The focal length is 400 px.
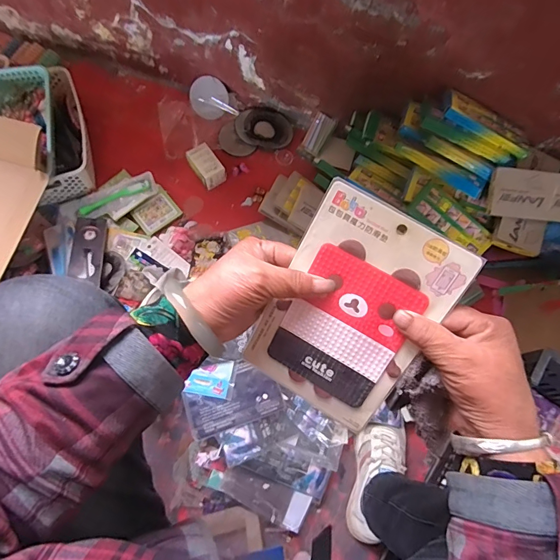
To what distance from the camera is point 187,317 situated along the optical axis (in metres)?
0.30

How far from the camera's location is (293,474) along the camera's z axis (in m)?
0.70

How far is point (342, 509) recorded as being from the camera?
722mm

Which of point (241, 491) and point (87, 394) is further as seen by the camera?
point (241, 491)

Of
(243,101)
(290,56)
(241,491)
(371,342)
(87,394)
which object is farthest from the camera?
(243,101)

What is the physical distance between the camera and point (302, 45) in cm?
76.4

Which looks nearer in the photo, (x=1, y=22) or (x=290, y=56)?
(x=290, y=56)

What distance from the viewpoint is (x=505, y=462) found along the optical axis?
25.9 cm

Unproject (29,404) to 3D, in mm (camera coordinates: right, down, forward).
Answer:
(-170, 84, 269)

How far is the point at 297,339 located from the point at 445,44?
2.032 feet

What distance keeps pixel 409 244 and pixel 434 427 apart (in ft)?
0.50

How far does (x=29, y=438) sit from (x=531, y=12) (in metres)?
0.79

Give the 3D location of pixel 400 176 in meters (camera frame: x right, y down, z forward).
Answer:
(0.262, -0.226, 0.868)

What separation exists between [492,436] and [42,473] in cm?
29.6

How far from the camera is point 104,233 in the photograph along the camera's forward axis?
2.711 ft

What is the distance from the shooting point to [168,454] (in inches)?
28.97

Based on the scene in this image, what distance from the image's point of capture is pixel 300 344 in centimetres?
33.9

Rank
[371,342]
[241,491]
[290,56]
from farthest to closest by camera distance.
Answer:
[290,56], [241,491], [371,342]

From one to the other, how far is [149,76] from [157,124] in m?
0.15

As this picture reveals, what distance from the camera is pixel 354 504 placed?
697 millimetres

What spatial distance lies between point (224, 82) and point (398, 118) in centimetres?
39.8

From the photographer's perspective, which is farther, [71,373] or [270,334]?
[270,334]

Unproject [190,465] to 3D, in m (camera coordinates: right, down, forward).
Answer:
(-0.163, 0.337, 0.725)
